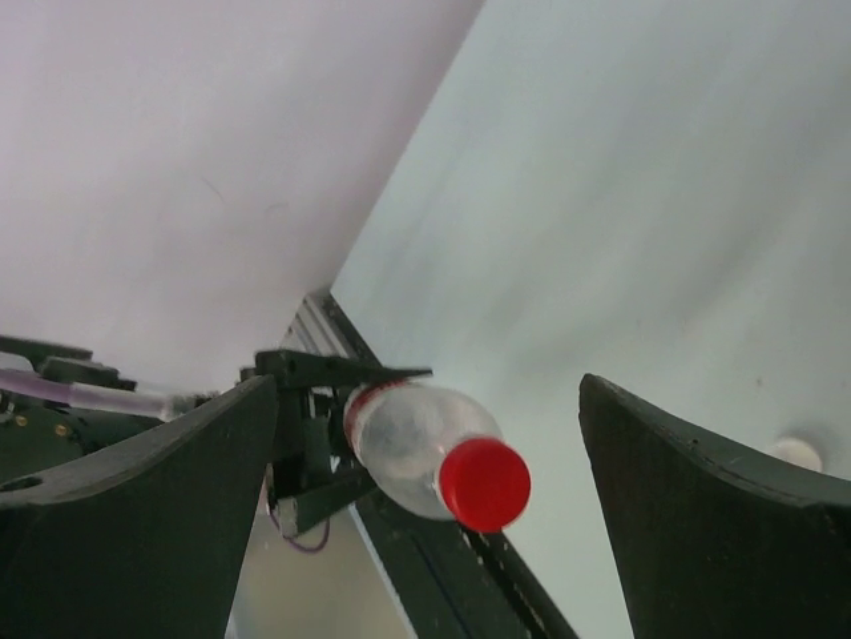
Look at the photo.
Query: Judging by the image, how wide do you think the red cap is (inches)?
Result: 1.3 in
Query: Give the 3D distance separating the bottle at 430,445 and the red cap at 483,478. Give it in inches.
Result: 2.3 in
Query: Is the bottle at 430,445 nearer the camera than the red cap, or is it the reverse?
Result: the red cap
